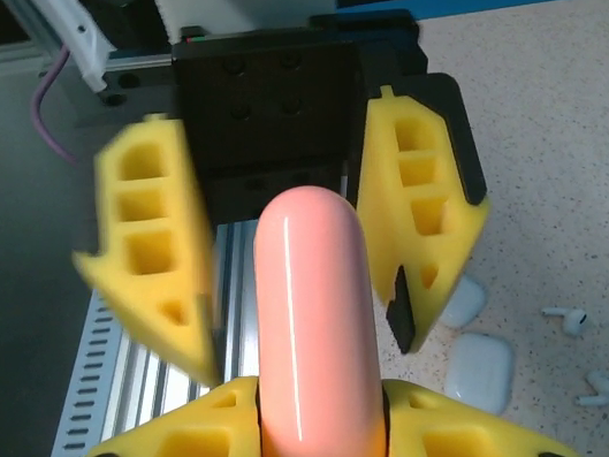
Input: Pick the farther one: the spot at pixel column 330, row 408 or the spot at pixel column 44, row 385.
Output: The spot at pixel column 44, row 385
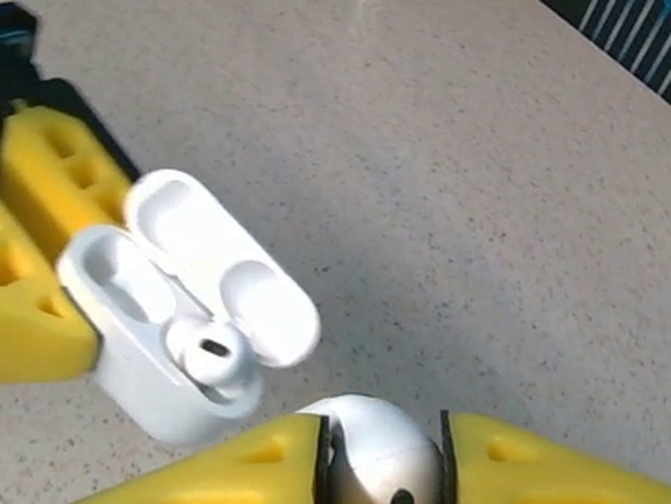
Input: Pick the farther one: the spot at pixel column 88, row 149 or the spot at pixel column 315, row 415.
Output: The spot at pixel column 88, row 149
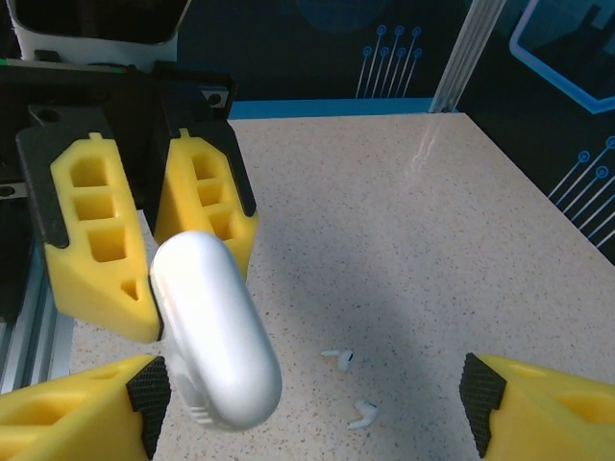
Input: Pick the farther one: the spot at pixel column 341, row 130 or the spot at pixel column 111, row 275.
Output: The spot at pixel column 341, row 130
